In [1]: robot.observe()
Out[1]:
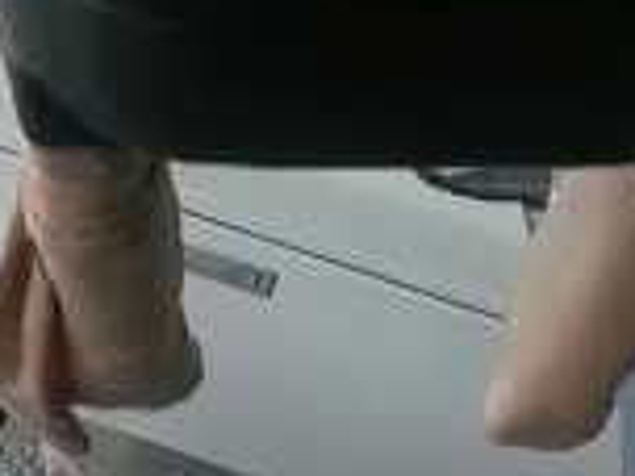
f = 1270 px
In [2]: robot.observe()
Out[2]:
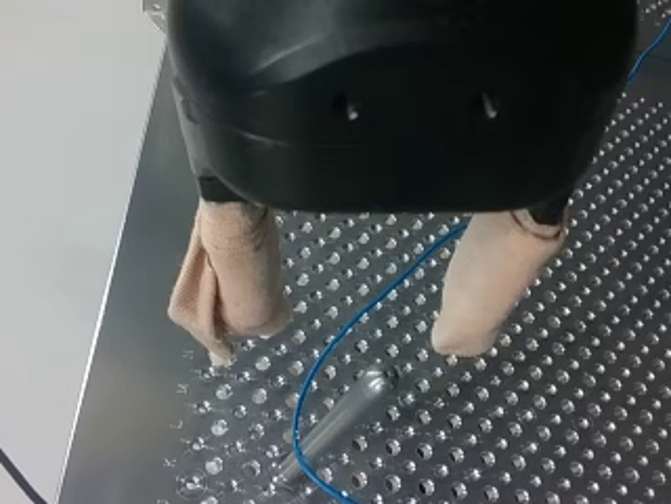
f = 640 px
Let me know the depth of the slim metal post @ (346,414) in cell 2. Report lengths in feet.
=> 0.8
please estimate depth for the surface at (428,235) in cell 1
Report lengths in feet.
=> 4.5
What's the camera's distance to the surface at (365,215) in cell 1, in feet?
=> 4.5
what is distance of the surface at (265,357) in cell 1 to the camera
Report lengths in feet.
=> 4.2
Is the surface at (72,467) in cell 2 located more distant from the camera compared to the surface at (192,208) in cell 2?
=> no
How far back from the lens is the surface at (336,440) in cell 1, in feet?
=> 4.2
